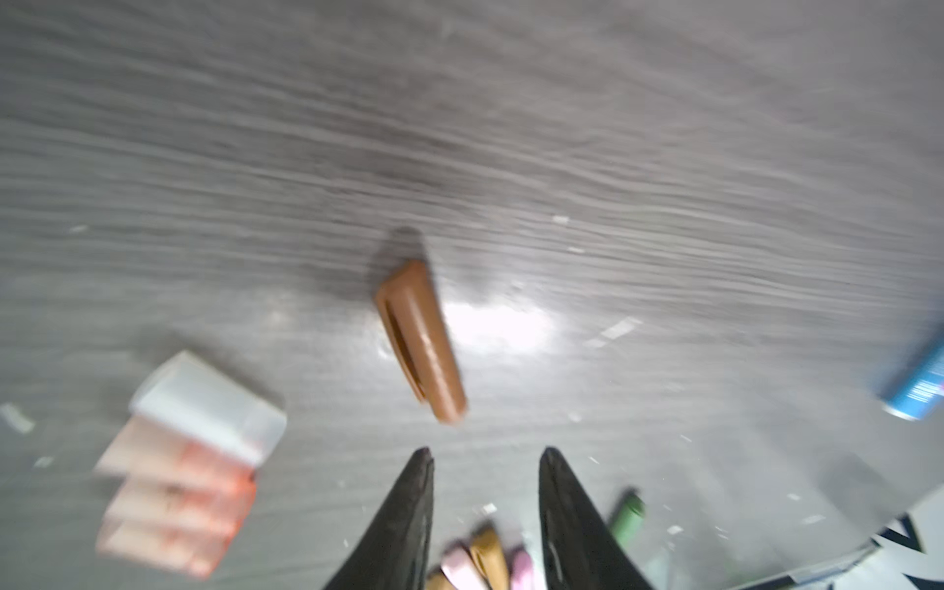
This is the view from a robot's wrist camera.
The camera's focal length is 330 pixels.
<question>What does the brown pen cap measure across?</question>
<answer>1.9 centimetres.</answer>
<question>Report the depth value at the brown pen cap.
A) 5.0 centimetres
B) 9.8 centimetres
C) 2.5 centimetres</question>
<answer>B</answer>
